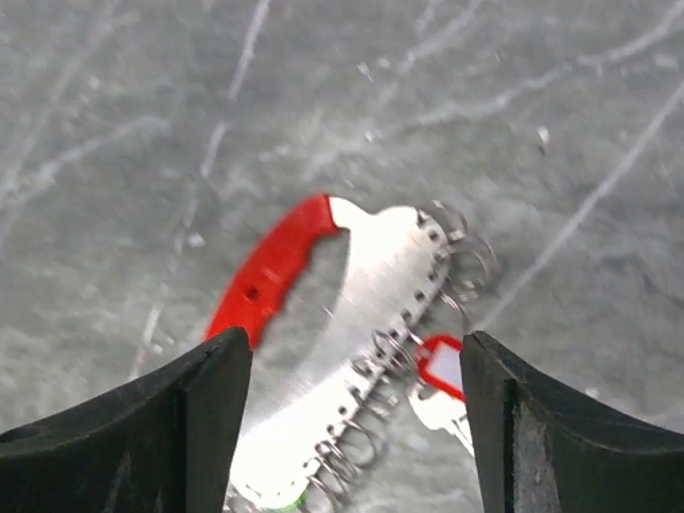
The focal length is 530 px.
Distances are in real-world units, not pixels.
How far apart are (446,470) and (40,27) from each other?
36.3 cm

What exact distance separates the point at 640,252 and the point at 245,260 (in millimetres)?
178

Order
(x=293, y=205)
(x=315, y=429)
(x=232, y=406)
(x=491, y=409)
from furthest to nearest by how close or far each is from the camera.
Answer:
(x=293, y=205), (x=315, y=429), (x=232, y=406), (x=491, y=409)

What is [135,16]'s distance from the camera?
0.323 m

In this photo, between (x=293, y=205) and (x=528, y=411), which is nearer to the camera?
(x=528, y=411)

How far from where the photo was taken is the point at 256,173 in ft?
0.894

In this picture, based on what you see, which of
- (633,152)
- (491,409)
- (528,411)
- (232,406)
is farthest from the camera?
(633,152)

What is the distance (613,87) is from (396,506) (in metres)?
0.198

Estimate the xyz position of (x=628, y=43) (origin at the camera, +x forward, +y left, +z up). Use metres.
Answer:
(0.213, -0.119, 0.089)

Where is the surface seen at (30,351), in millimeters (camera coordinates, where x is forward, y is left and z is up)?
(313, 181, -55)

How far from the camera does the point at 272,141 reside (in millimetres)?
272

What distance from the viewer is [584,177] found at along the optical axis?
8.31 inches

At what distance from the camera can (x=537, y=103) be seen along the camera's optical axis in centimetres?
22.4

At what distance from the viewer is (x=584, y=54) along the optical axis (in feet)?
0.720

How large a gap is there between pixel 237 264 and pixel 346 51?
0.389 ft

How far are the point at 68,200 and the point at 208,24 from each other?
5.13 inches

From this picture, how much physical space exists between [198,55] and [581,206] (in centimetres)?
21.8

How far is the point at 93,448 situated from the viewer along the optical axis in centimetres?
7.1

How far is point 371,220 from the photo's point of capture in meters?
0.244

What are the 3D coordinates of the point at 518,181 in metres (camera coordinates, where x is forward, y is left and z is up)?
(0.221, -0.075, 0.032)

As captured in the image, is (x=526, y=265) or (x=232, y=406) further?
(x=526, y=265)

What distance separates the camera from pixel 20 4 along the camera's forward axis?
36.5cm

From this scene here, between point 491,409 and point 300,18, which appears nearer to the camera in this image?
point 491,409
